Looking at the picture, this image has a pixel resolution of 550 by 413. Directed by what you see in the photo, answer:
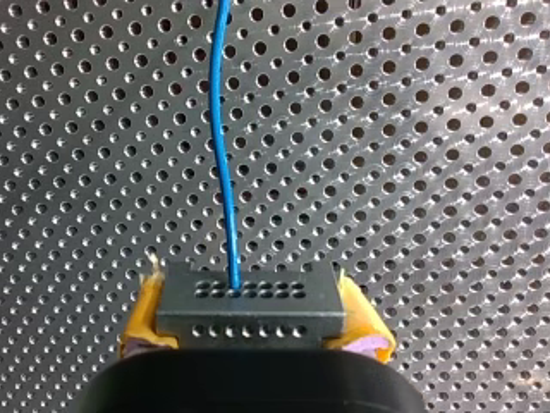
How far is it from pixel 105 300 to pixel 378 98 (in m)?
0.262

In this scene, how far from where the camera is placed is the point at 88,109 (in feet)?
1.176

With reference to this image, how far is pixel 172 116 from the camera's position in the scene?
0.356 meters

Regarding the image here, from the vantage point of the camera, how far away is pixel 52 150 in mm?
372

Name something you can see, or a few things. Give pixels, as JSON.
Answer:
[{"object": "small black rectangular connector", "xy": [250, 310]}]

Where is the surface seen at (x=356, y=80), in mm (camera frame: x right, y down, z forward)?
(52, -81, 339)

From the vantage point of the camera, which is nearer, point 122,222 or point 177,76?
point 177,76

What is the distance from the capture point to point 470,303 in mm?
391

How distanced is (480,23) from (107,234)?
29.3 centimetres

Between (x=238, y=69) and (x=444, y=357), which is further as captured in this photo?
(x=444, y=357)

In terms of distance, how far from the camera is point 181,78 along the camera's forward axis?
34.6 centimetres

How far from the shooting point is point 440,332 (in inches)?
15.94

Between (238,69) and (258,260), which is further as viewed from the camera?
(258,260)

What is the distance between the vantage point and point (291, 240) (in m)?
0.383

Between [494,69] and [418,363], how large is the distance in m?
0.224

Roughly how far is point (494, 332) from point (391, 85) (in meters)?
0.203

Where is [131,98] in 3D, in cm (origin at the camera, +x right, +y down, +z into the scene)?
(-9.9, -7.4, 35.4)

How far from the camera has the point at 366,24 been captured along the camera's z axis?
0.327 metres
